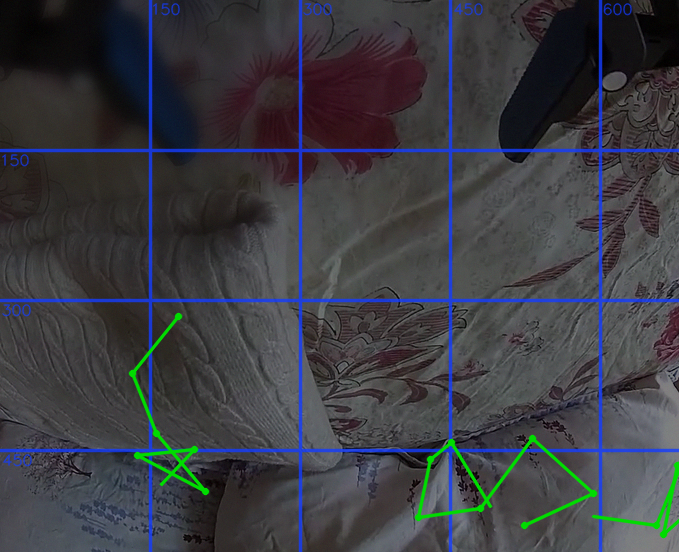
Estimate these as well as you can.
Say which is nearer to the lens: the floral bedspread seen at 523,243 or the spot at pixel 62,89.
the spot at pixel 62,89
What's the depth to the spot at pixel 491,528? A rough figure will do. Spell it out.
twenty-three centimetres
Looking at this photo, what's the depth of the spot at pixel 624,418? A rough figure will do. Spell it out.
twenty-six centimetres
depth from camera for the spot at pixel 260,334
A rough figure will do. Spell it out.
twelve centimetres
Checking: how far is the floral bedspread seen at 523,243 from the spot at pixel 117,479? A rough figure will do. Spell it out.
forty-three centimetres
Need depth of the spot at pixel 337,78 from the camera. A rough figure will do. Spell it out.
eleven centimetres
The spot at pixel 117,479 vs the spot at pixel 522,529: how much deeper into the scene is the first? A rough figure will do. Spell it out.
eight centimetres
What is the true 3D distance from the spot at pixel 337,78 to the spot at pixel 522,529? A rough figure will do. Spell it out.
thirty-three centimetres
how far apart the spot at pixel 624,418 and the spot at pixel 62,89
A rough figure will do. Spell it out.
forty-seven centimetres
